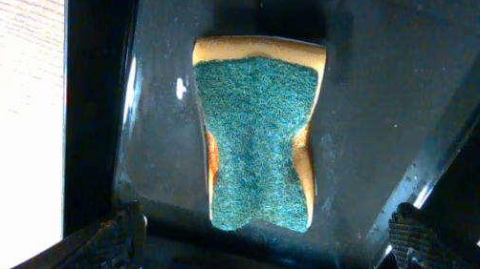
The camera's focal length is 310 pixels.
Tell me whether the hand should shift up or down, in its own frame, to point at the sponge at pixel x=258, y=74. Up.
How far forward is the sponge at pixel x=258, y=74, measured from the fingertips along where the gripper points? Approximately 4.4 cm.
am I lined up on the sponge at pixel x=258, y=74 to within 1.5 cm No.
